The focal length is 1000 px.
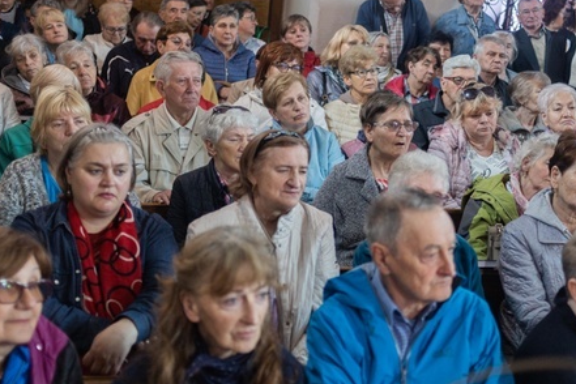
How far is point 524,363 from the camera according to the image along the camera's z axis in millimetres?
1114

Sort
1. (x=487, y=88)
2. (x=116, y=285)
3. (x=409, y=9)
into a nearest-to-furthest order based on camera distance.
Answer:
1. (x=116, y=285)
2. (x=487, y=88)
3. (x=409, y=9)

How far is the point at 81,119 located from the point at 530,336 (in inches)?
83.0

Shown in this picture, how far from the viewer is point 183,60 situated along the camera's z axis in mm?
5225

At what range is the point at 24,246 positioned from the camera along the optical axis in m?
2.40

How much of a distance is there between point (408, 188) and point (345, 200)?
4.95 ft

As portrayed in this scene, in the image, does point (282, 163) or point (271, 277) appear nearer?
point (271, 277)

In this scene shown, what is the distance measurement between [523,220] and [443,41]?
15.4 feet

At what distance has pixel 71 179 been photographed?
328 cm

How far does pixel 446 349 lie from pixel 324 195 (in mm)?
1828

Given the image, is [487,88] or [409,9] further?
[409,9]

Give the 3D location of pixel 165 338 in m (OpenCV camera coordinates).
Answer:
(-0.29, 0.35, 2.38)

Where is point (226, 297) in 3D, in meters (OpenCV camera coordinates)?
(-0.14, 0.24, 2.34)

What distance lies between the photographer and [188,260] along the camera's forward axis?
7.86ft

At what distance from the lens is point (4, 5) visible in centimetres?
931

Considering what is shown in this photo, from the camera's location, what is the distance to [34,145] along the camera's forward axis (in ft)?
14.4

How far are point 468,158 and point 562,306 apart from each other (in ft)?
8.73

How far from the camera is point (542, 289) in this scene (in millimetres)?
3616

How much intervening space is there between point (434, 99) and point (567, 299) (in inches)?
138

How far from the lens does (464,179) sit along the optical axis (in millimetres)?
5311

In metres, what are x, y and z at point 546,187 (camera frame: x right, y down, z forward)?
(1.11, -0.02, 4.25)

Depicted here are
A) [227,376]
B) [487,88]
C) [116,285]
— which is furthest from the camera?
[487,88]

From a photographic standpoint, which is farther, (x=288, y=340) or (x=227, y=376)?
(x=288, y=340)
